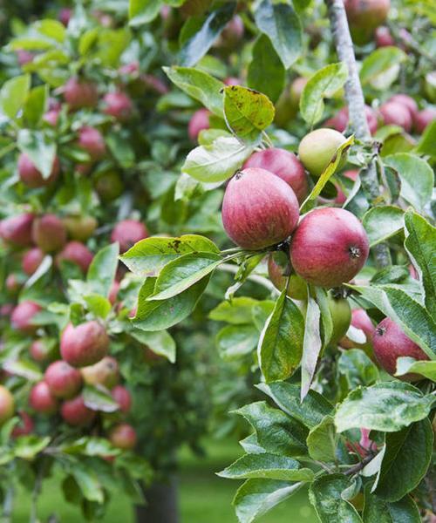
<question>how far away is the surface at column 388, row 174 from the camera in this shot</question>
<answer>About 39.4 in.</answer>
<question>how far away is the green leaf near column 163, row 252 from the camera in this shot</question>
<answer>About 34.3 in.</answer>
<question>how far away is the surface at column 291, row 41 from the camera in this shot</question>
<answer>About 45.1 in.</answer>
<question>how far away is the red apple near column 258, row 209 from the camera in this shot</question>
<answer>About 32.3 in.</answer>
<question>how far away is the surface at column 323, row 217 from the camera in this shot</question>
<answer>About 32.8 in.</answer>
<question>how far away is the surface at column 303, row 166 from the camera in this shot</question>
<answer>About 37.4 in.</answer>
